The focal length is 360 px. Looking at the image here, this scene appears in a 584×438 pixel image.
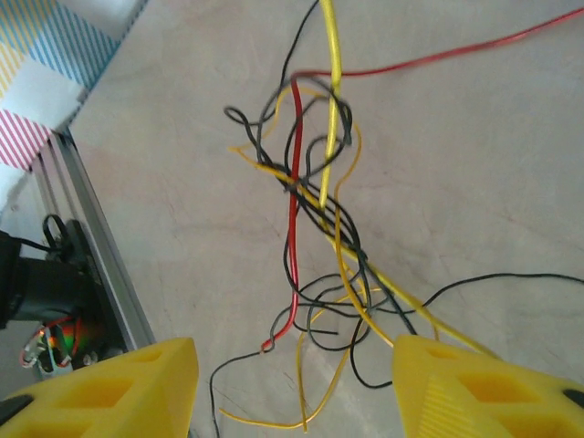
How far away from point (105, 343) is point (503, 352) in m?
0.33

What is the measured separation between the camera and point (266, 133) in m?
0.30

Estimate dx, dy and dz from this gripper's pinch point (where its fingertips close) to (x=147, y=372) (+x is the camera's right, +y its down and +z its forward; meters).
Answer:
(-0.030, -0.004, -0.020)

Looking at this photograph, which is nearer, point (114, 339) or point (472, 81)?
point (472, 81)

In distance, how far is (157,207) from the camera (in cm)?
36.2

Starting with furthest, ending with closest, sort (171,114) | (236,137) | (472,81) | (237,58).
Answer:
(171,114) > (237,58) > (236,137) > (472,81)

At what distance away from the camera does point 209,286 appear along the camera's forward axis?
0.29m

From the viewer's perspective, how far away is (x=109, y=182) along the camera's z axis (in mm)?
431

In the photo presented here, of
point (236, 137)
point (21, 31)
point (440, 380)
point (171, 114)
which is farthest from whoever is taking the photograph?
point (21, 31)

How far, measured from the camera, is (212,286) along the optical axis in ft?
0.96

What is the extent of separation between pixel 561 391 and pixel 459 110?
0.19m

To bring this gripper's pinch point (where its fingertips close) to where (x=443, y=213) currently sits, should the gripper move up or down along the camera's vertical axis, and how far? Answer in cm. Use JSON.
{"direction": "up", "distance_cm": 3.9}

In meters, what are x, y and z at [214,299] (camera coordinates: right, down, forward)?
(-0.058, 0.064, 0.287)

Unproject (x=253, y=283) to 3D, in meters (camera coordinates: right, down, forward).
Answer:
(-0.026, 0.047, 0.270)

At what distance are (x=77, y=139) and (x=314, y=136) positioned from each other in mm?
409

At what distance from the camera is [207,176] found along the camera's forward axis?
0.33 metres

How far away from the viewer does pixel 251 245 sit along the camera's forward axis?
27.9 centimetres

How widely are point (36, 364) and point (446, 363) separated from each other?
477 mm

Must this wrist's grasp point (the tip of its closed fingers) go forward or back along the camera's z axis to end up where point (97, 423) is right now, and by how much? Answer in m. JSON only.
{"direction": "back", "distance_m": 0.035}

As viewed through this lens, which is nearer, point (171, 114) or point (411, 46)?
point (411, 46)

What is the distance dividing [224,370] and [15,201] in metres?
0.54

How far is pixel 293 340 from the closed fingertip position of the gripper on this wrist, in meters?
0.15

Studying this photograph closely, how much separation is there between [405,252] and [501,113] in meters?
0.10

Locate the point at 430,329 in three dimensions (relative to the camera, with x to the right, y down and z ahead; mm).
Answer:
(77, 60, 194)

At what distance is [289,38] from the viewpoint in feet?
1.03

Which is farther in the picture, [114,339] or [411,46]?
[114,339]

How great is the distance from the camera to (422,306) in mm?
198
